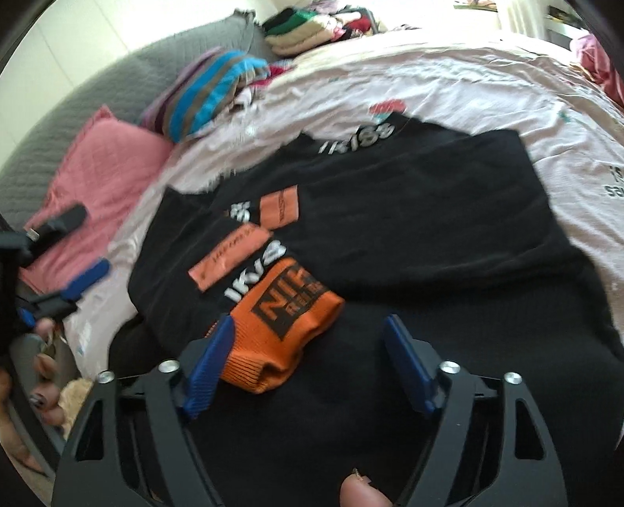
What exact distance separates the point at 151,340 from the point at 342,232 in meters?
0.187

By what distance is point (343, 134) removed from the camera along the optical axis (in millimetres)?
298

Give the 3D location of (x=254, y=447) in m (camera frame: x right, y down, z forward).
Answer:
(-0.033, 0.112, 0.103)

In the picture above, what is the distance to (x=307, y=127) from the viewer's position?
0.340m

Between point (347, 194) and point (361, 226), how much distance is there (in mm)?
44

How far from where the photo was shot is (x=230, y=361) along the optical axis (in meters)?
0.117

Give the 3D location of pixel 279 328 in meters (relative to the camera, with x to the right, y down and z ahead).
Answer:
(-0.018, 0.043, 0.131)

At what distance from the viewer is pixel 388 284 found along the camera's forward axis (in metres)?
0.131

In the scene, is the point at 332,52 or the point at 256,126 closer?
the point at 256,126

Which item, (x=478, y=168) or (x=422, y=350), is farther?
(x=478, y=168)

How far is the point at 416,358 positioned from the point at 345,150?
0.236 m

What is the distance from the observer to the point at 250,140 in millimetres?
396

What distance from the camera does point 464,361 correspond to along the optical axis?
0.091m

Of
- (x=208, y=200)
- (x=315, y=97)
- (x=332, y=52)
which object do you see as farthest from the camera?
(x=332, y=52)

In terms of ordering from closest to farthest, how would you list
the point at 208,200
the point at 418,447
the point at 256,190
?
the point at 418,447 < the point at 256,190 < the point at 208,200

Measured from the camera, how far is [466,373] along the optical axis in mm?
61

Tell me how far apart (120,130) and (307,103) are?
671 mm

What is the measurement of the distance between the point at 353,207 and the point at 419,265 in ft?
0.257

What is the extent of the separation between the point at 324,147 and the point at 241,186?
0.113 meters

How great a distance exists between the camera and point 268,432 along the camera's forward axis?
10.5cm

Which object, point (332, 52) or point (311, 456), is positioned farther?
point (332, 52)

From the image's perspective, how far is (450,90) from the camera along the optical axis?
0.901 ft

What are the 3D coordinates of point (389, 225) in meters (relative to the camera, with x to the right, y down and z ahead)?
(0.054, -0.020, 0.163)
